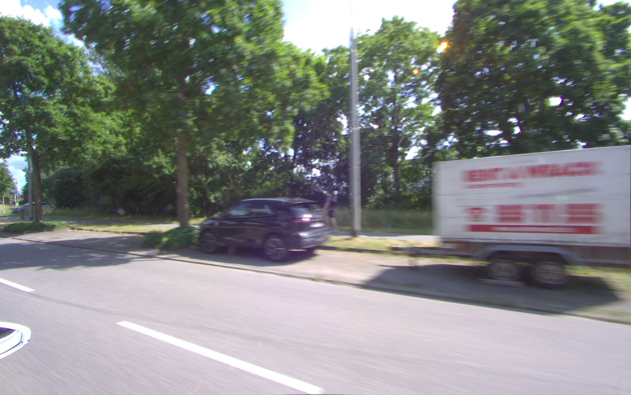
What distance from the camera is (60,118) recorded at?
1756 cm

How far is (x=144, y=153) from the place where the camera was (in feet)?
73.4

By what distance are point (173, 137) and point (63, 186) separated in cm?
3666

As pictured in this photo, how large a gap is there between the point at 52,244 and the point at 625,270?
18362mm

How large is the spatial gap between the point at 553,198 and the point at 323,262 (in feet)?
16.6

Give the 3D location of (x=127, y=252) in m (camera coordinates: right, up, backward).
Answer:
(-6.24, -1.56, -10.69)

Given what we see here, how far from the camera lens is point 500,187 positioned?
5.97 meters

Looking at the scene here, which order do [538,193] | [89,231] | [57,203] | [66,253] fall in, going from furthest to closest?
[57,203] > [89,231] > [66,253] > [538,193]

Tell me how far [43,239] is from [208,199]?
10291 millimetres

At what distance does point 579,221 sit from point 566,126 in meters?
13.1

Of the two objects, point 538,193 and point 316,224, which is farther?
point 316,224

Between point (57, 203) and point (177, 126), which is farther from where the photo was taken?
point (57, 203)

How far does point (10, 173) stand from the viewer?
47.3 m

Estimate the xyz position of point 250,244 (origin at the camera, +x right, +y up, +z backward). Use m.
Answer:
(-1.83, -1.10, -8.99)

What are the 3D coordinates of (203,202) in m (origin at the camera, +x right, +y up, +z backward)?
(-8.52, 0.07, -24.47)

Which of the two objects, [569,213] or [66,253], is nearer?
[569,213]

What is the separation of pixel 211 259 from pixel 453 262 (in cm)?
649

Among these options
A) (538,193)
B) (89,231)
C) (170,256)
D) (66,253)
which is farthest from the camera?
(89,231)

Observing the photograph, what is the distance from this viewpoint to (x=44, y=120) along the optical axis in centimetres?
2004

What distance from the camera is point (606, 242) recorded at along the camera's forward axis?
5251mm

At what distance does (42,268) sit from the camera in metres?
8.23

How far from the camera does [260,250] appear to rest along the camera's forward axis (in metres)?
10.3

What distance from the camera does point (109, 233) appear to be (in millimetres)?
16427
